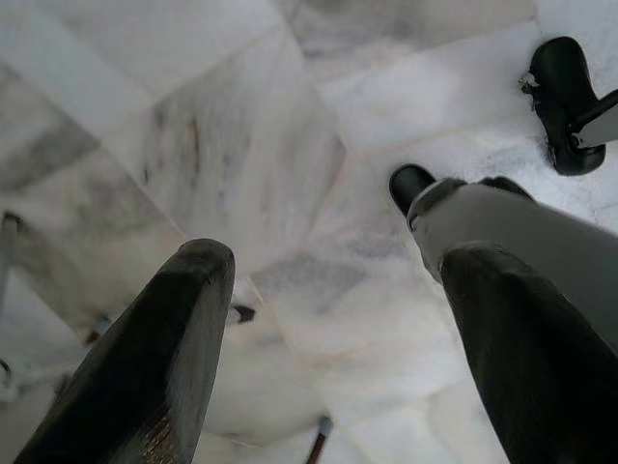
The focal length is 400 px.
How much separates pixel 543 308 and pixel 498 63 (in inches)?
23.38

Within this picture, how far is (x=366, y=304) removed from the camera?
26.24 inches

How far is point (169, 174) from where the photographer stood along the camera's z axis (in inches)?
24.94

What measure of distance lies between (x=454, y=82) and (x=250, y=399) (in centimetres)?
65.4

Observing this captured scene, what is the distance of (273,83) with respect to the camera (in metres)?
0.58

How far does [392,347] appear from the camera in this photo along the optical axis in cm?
68.5

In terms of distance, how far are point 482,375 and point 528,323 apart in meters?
0.02

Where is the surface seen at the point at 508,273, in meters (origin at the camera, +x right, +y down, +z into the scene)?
(0.039, 0.009, 0.079)

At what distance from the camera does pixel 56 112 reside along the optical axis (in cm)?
61.6

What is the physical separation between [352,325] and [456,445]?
0.32 meters

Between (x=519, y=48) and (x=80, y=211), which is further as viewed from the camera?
(x=80, y=211)

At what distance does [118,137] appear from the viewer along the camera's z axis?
2.042ft

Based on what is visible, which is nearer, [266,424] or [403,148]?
[403,148]

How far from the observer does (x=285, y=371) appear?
28.18 inches

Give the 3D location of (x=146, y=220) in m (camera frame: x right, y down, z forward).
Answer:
(-0.286, -0.017, 0.657)

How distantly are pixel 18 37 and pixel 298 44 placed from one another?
428 mm

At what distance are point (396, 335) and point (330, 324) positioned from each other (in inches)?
4.56

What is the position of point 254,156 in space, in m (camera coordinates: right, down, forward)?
(-0.096, -0.118, 0.617)

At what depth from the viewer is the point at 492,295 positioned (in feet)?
0.26

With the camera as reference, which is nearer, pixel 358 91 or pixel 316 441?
pixel 358 91

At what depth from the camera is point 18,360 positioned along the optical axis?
2.607 feet
